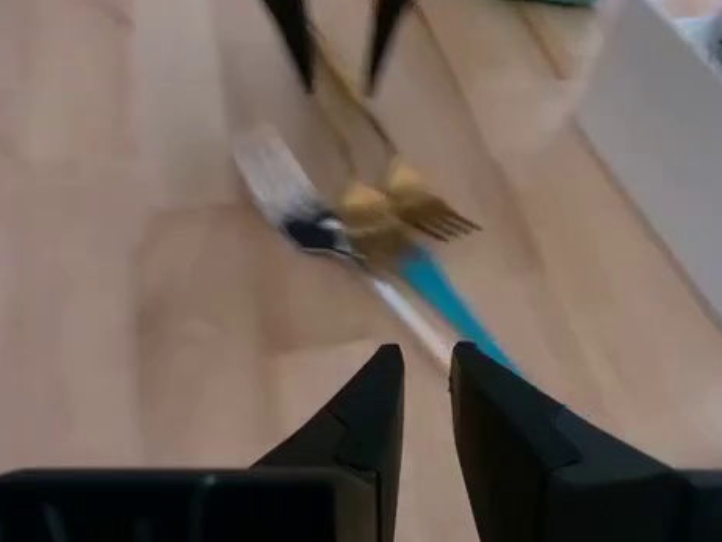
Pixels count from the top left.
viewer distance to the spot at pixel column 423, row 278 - 23.0 centimetres
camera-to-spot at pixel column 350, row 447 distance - 6.3 centimetres
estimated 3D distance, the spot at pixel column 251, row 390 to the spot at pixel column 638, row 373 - 16.8 centimetres
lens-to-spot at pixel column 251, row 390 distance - 19.5 centimetres
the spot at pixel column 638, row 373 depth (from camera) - 22.1 centimetres
